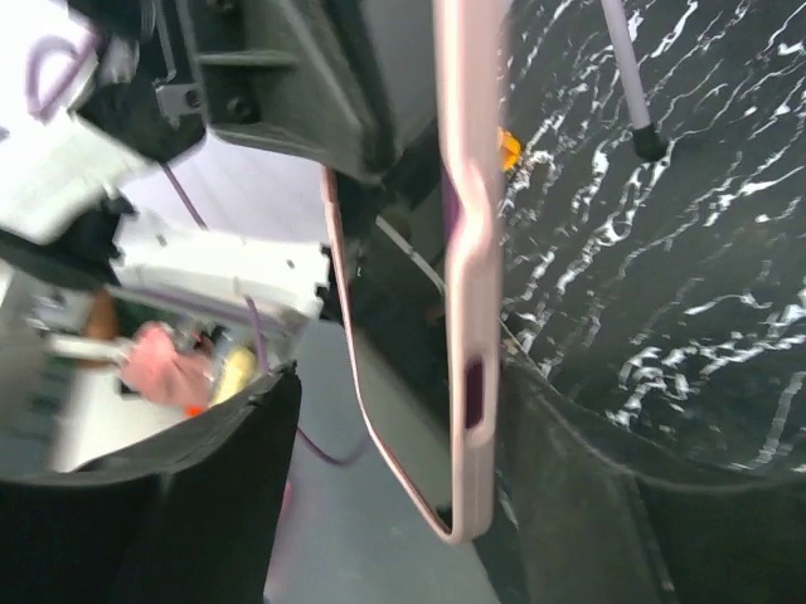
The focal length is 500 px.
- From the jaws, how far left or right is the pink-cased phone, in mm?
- right: 11 mm
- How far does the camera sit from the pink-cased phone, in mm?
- 75 mm
